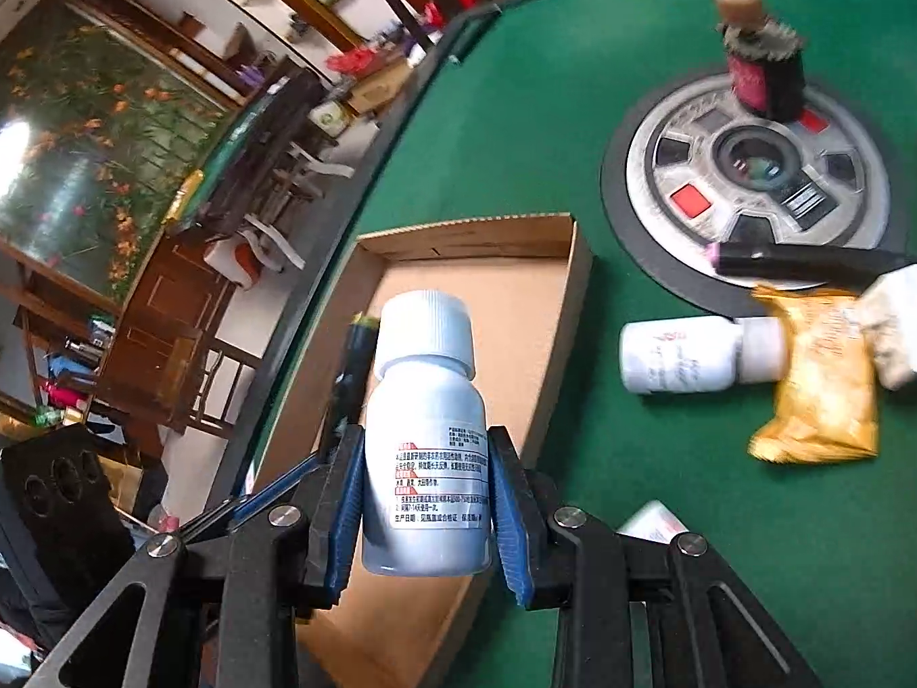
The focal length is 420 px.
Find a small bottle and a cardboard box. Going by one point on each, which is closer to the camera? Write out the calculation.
Small bottle: pixel (426, 437), depth ≈ 10.0 cm
Cardboard box: pixel (388, 645), depth ≈ 20.5 cm
Compare the depths: 10.0 < 20.5
Closer to the camera: small bottle
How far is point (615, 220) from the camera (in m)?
0.240
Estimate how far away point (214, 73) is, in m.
2.521
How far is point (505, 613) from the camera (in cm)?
18.0
